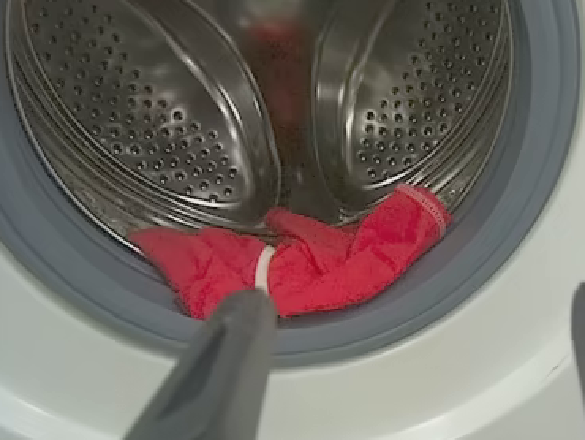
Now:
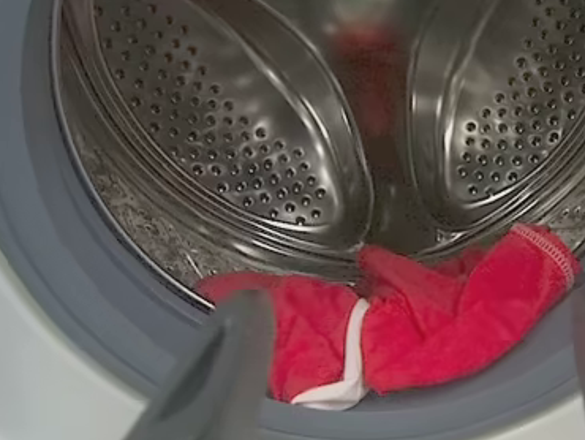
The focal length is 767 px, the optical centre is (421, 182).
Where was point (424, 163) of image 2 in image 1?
[327, 148]
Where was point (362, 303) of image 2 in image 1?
[269, 248]
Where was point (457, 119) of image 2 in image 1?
[357, 109]
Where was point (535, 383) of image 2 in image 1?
[411, 304]
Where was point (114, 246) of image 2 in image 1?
[55, 192]
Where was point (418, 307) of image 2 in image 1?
[317, 252]
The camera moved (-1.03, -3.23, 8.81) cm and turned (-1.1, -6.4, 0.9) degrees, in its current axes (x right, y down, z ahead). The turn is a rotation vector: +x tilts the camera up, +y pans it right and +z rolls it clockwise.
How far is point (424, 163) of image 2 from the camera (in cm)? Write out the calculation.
Same point in image 1: (327, 148)
Lens distortion: small
Without the rotation = (327, 148) rotated by (1.1, 6.4, -0.9) degrees = (412, 134)
Disparity in y = 134 - 163 = -29 px
Pixels from centre = 134 - 182 = -48 px
Depth = (focal length * move down - pixels from centre * move ahead) / disparity = (767 * (-3.23) - (-48) * 8.81) / (-29) = (-2477.41 - (-422.88)) / (-29) = -2054.53 / (-29) = 70.8 cm
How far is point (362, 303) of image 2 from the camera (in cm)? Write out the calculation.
Same point in image 1: (269, 248)
Lens distortion: small
Without the rotation = (269, 248) rotated by (1.1, 6.4, -0.9) degrees = (358, 234)
Disparity in y = 234 - 303 = -69 px
Pixels from centre = 234 - 182 = 52 px
Depth = (focal length * move down - pixels from centre * move ahead) / disparity = (767 * (-3.23) - 52 * 8.81) / (-69) = (-2477.41 - 458.12) / (-69) = -2935.53 / (-69) = 42.5 cm
